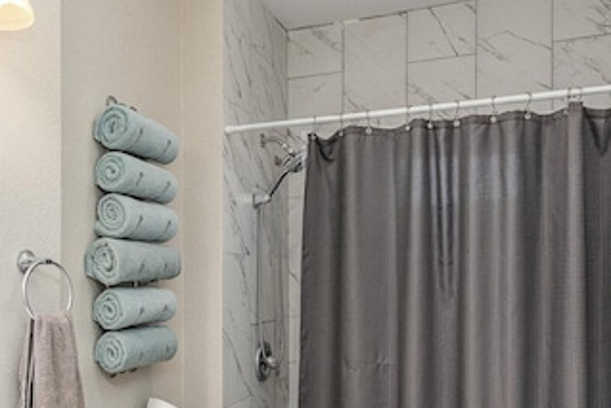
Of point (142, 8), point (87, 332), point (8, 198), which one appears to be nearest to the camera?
point (8, 198)

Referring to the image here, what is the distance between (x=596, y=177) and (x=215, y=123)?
1242 millimetres

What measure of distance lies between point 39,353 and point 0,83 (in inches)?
24.2

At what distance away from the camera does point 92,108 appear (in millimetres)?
1700

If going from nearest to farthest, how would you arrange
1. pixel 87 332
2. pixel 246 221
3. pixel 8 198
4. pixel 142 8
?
pixel 8 198
pixel 87 332
pixel 142 8
pixel 246 221

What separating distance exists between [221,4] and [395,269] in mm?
1156

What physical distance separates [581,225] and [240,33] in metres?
1.41

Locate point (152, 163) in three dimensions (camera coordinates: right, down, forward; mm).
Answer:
(-505, -129, 1911)

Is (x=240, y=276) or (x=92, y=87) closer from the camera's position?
(x=92, y=87)

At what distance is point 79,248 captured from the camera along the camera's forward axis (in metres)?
1.60

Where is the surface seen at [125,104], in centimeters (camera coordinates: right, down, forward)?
(-58, -32, 188)

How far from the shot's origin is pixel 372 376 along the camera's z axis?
1.95 metres

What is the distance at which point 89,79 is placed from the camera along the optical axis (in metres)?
1.69

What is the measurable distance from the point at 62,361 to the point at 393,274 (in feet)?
3.59

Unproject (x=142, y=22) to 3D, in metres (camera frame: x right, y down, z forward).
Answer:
(-0.55, -0.60, 2.00)

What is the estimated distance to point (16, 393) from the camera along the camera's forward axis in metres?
1.25

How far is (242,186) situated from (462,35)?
120 cm

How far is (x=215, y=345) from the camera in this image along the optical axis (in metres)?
2.07

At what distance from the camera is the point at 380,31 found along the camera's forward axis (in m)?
2.85

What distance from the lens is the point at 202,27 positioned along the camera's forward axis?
226 centimetres

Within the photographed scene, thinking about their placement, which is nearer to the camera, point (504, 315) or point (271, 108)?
point (504, 315)

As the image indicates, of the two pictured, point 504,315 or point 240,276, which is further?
point 240,276

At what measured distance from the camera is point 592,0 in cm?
262
